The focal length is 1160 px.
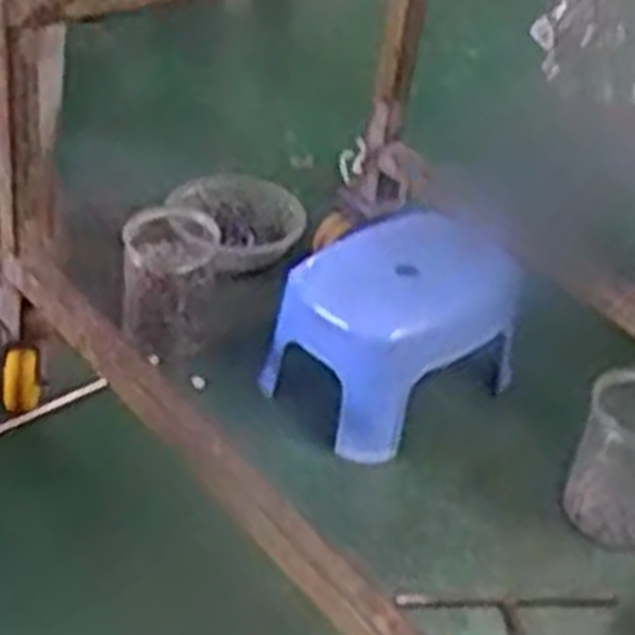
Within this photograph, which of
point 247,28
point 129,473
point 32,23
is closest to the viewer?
point 32,23

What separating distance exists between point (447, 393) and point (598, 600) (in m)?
0.302

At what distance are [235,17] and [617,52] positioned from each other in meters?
1.128

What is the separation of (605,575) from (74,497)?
0.482 metres

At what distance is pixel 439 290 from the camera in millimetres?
1217

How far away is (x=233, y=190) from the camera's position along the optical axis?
4.707ft

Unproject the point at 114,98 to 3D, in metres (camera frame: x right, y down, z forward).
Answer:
(-0.333, -0.359, 1.886)

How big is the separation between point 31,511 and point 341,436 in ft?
1.018

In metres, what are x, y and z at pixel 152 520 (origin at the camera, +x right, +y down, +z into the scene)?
(-0.146, 0.180, 1.023)

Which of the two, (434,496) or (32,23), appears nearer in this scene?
(32,23)

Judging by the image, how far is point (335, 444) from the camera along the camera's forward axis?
3.800 feet

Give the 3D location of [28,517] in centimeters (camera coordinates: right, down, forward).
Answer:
(-26.2, 18.2, 104.1)

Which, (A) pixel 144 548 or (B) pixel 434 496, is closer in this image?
(A) pixel 144 548

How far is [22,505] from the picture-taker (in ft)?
3.458

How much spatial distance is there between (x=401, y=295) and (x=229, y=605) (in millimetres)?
400

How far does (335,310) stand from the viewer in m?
1.180

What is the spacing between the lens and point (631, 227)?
5.813ft

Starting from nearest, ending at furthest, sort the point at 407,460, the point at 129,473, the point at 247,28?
the point at 129,473, the point at 407,460, the point at 247,28

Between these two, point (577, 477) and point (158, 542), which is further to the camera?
point (577, 477)

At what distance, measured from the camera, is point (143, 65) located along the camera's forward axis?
199.6 centimetres

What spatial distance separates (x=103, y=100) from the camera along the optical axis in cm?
185.7

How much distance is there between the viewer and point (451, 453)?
120.2cm

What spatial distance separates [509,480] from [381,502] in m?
0.139
